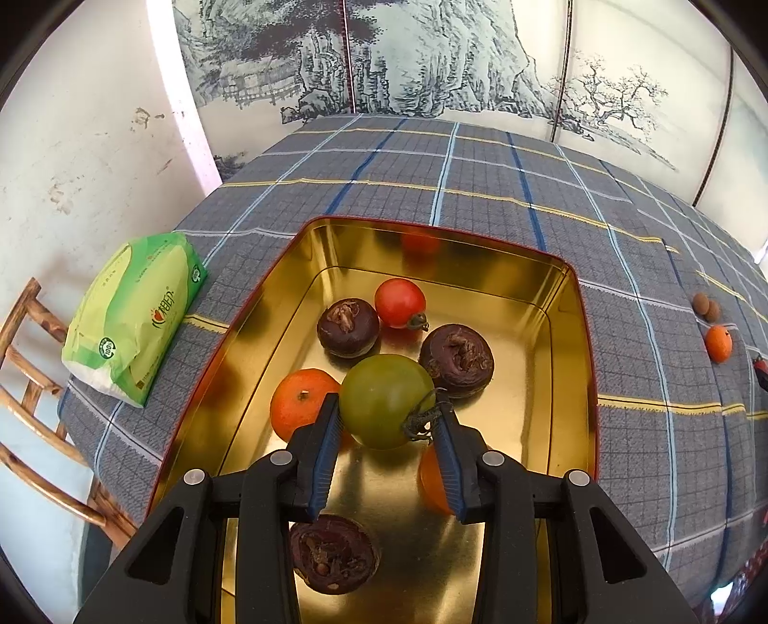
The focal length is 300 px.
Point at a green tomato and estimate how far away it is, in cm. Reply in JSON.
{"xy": [382, 389], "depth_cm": 10.1}
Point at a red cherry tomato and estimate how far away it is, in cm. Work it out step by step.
Location: (401, 302)
Edge pixels: (374, 301), (425, 305)
Apparent span = √((425 - 374)² + (305 - 301)²) = 51 px
Actual span ≈ 3.0 cm
Depth = focal length · actual span / apparent span = 300 · 3.0 / 51 = 17.6 cm
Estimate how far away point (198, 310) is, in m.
0.205
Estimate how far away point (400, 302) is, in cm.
16.9
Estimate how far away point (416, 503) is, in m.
0.129
